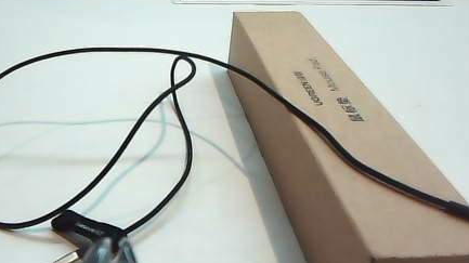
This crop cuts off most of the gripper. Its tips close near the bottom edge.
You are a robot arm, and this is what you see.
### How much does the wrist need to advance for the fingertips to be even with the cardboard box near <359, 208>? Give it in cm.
I'd say 11.3 cm.

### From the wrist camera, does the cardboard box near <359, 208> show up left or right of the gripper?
Right, I think.

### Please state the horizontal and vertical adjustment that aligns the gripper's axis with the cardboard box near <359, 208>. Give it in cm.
Shift 10.4 cm to the right and 10.0 cm down.

